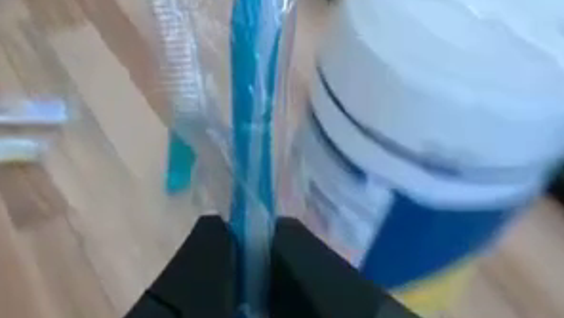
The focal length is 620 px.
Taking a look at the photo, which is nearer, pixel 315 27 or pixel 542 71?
pixel 542 71

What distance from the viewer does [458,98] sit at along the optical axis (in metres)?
0.222

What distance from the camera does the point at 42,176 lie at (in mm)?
415

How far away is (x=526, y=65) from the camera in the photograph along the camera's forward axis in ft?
0.753

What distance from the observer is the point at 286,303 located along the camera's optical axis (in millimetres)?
83

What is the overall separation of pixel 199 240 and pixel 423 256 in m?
0.198

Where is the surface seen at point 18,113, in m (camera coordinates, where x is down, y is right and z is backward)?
(-0.034, -0.198, -0.444)

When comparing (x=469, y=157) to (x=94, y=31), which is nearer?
(x=469, y=157)

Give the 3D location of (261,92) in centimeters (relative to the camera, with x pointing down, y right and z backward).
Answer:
(-1.1, -0.4, -10.1)

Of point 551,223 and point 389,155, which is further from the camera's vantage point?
point 551,223

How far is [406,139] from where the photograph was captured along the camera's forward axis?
0.764ft

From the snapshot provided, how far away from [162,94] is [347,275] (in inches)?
16.83

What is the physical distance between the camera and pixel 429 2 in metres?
0.245

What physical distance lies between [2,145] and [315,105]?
263 mm

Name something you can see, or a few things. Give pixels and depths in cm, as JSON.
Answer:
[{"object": "wrapped blue toothbrush", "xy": [246, 221], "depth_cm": 9.9}]

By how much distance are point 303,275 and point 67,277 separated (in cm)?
32.3

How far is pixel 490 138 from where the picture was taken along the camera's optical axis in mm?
228

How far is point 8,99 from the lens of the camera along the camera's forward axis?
1.492 feet
